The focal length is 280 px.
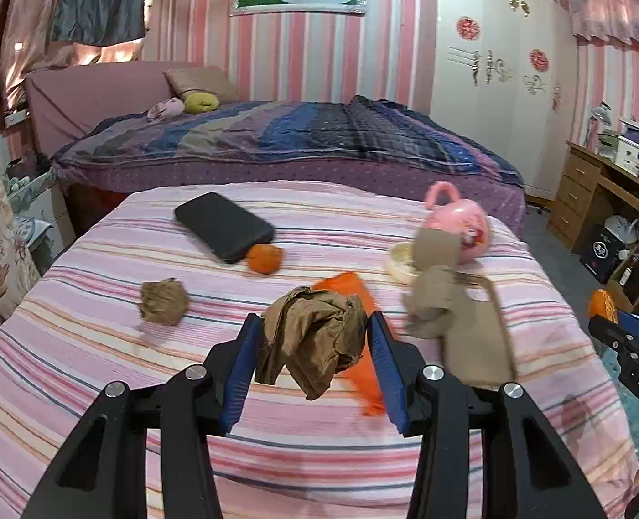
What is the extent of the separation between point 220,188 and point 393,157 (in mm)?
583

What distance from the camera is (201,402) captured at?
64 mm

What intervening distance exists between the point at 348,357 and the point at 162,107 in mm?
1838

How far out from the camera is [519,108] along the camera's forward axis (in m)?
1.708

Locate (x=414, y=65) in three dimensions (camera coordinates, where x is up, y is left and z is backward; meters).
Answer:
(1.869, -0.939, -2.147)

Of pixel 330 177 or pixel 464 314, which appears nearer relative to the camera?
pixel 464 314

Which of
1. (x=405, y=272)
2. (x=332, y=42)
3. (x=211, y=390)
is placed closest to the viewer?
(x=211, y=390)

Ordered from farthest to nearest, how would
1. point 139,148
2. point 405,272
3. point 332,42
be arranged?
1. point 332,42
2. point 139,148
3. point 405,272

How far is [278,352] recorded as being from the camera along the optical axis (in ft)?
0.350

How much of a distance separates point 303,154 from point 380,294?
668 millimetres

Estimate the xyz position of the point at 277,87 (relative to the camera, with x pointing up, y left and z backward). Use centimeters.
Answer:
(169.3, 40.8, -239.6)

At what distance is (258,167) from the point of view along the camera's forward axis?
2.768 feet

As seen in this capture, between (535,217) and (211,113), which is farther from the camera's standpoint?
(535,217)

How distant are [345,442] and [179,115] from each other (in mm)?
1883

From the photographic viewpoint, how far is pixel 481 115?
1816 millimetres

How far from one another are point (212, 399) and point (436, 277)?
218mm

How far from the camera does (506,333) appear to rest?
0.760 ft

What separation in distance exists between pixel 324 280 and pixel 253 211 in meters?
0.167

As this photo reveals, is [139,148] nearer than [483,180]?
No

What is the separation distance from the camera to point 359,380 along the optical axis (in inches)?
6.88

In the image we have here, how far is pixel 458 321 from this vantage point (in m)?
0.248

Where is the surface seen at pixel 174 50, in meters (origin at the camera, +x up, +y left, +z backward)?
(2.027, 1.409, -1.911)

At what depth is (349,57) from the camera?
217.5 cm
